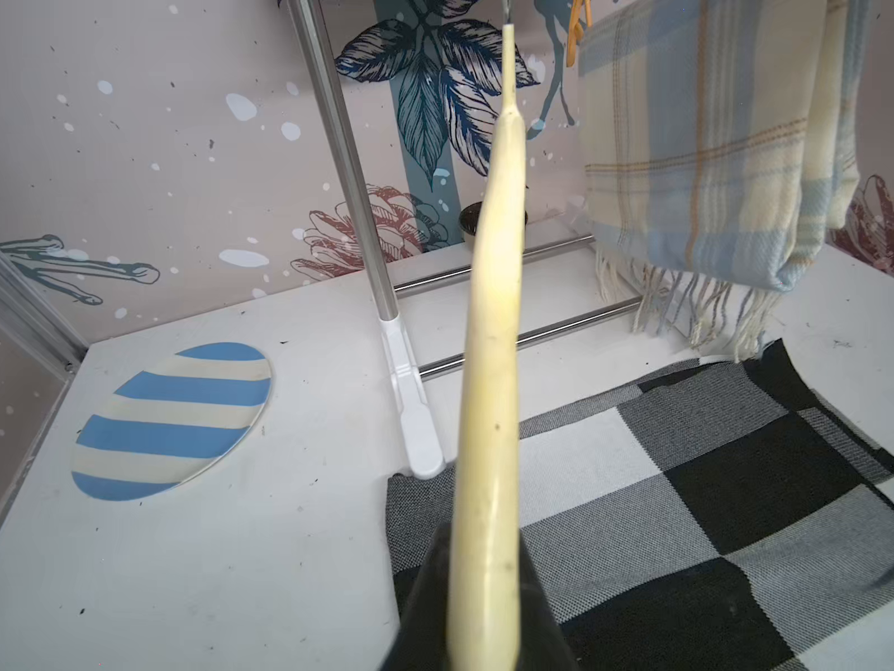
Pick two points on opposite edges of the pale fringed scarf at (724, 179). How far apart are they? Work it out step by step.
Physical size ~ 24.2 cm
Edges: (587, 179), (858, 179)
Apparent size = 858 - 587 = 271 px
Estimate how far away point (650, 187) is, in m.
0.366
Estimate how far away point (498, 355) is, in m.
0.071
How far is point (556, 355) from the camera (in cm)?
47.5
